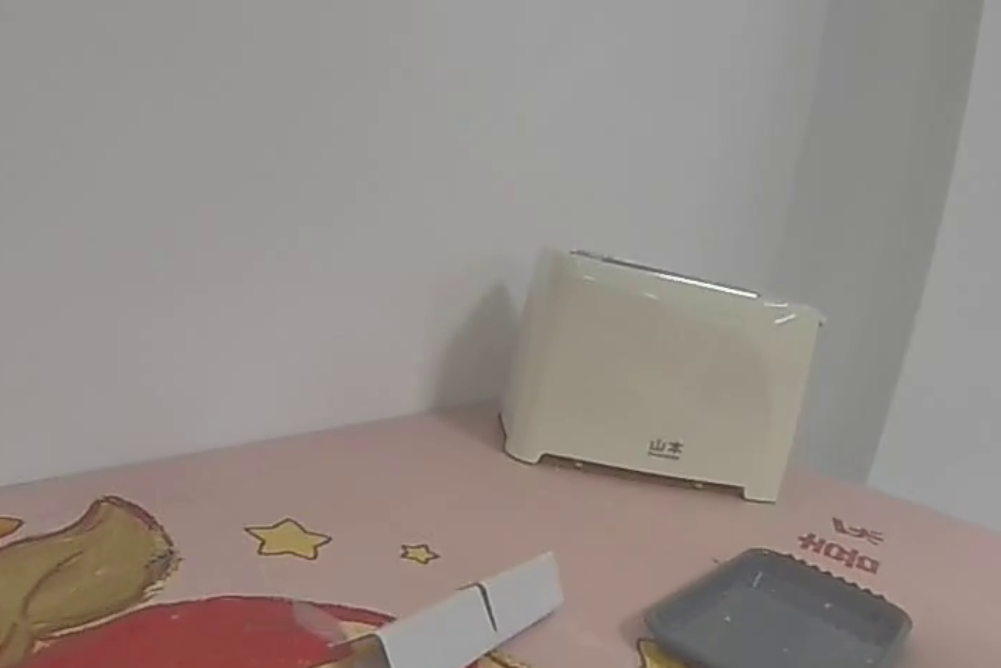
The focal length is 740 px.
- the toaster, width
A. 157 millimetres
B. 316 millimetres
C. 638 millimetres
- A. 157 millimetres
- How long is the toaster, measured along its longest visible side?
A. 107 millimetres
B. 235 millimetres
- B. 235 millimetres
